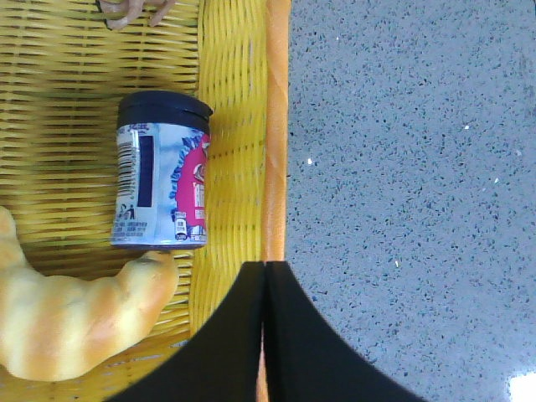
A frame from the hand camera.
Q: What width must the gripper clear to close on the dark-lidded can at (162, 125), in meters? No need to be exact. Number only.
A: 0.04
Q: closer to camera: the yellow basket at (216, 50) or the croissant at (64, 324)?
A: croissant
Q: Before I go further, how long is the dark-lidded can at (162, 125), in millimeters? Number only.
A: 79
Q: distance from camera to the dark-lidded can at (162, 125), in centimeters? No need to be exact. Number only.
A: 21
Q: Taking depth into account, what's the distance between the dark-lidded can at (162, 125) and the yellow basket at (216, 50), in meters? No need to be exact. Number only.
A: 0.07
